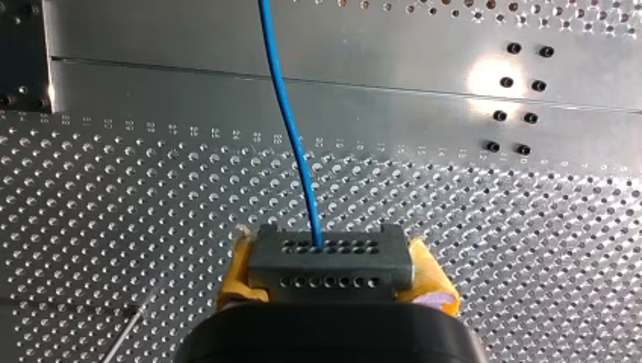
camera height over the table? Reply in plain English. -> The camera is at 17.0 inches.
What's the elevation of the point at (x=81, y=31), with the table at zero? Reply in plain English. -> It's 0.0 inches up.
